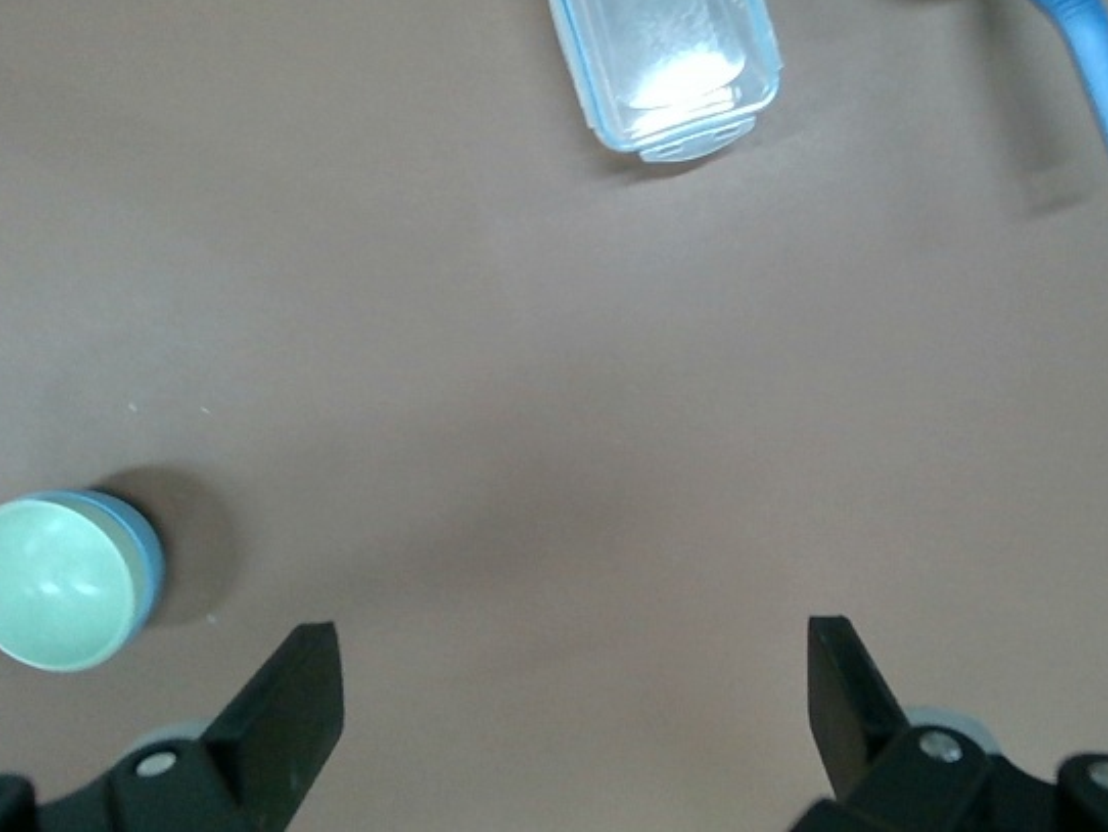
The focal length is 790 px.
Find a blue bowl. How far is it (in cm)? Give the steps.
Pixel: (146, 552)
Edge pixels: (67, 491), (67, 671)
Size in the image = 671 - 491 = 180 px
Real size ~ 13.4 cm
Distance from the camera = focal length * real size / size in the image = 790 * 13.4 / 180 = 58.8 cm
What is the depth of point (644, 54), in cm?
57.8
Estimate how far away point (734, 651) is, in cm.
64.9
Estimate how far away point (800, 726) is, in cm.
65.4
